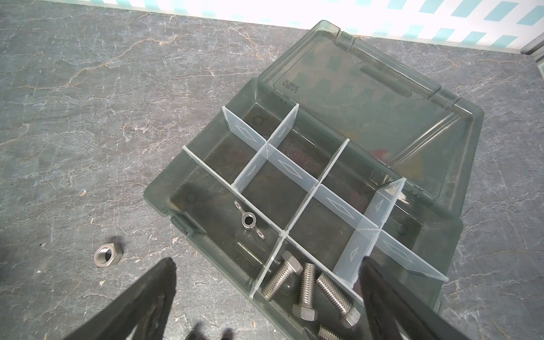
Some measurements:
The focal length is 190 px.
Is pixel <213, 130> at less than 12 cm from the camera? No.
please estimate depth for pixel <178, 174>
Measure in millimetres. Roughly 239 mm.
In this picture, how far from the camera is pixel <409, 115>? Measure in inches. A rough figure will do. Roughly 12 in.
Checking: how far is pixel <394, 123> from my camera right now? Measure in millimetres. Roughly 298 mm.
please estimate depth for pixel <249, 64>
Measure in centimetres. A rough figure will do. Roughly 33 cm.
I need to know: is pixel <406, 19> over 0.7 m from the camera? No.
